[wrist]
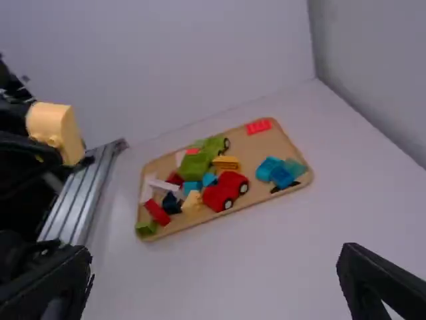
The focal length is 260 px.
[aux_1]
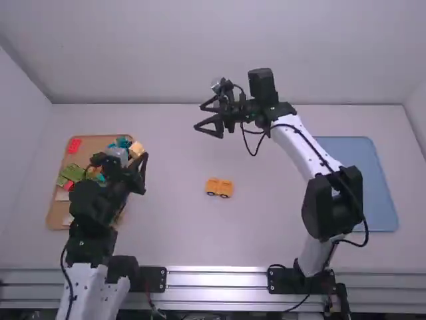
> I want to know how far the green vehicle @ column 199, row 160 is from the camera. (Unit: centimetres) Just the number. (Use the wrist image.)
60.5
